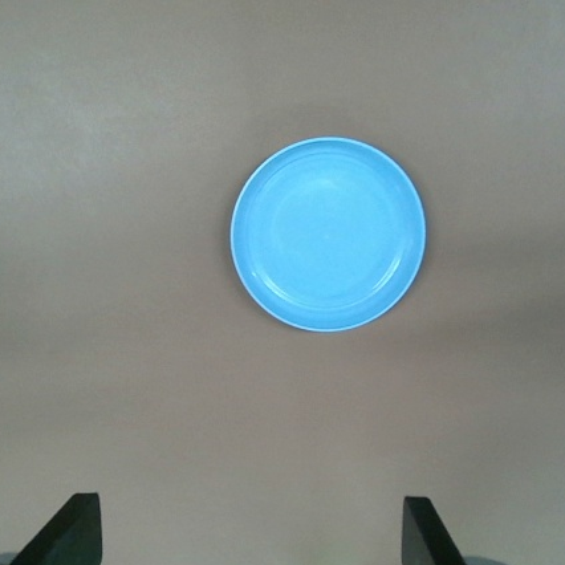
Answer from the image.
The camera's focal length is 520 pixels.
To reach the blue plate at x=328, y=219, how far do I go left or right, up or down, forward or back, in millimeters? right: 53, up: 120 and forward: 382
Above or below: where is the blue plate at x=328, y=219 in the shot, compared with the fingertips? above
